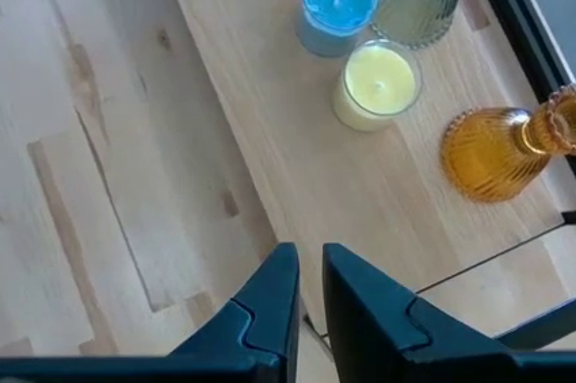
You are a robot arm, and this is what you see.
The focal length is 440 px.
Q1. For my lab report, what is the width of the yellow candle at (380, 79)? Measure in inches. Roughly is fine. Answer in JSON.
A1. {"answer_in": 2}

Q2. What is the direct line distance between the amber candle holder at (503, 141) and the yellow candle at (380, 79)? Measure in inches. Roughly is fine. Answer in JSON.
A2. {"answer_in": 3}

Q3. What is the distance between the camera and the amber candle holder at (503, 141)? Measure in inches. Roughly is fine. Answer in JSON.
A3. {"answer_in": 11}

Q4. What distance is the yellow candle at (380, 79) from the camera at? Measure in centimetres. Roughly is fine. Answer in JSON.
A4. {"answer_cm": 28}

